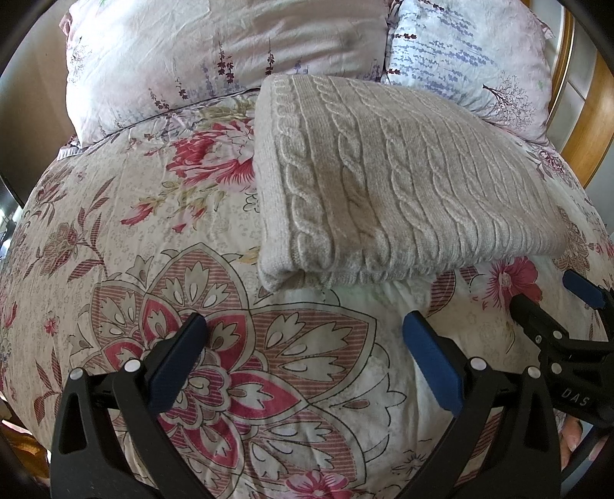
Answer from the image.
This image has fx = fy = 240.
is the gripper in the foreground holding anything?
no, its fingers are open with nothing held between them.

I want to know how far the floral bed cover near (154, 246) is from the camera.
5.4 inches

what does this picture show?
a beige cable-knit item lies on a floral fabric surface with patterned pillows behind it, and black gripper fingers with blue-grey pads are in the foreground.

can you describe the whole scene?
the view is of a bed-like surface covered in cream fabric with big red and pink flowers, with two light patterned pillows at the back. a beige cable-knit piece sits in front of the pillows. black gripper fingers with blue-grey pads reach in from the bottom and the right, and part of a hand shows at the lower right.

